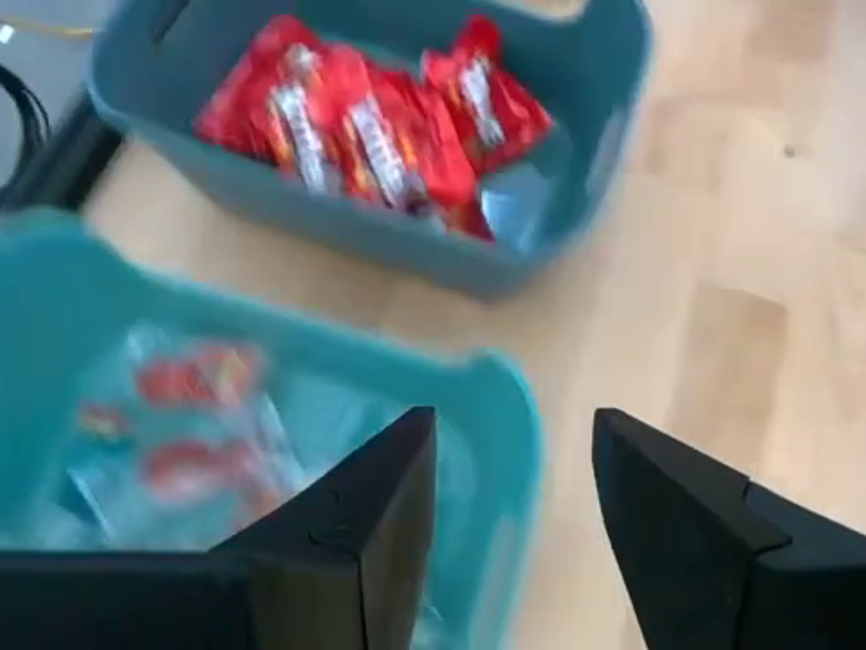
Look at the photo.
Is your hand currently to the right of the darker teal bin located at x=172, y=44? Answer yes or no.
yes
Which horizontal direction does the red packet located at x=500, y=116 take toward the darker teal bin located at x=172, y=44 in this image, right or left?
left
